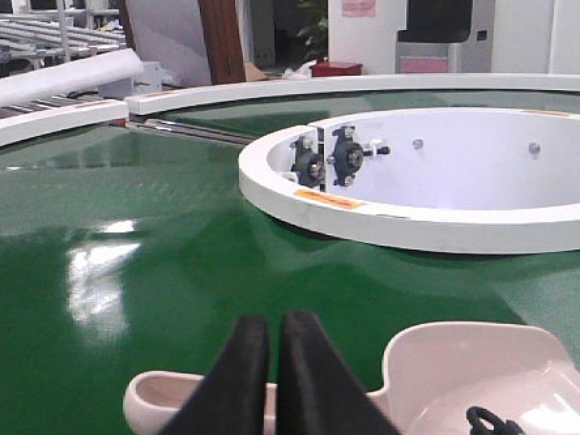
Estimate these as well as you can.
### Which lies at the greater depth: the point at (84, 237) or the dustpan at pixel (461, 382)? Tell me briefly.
The point at (84, 237) is more distant.

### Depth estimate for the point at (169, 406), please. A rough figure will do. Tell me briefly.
It's 29 centimeters away.

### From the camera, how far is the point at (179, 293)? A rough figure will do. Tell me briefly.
It's roughly 57 centimeters from the lens.

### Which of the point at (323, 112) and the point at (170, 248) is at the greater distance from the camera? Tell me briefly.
That would be the point at (323, 112).

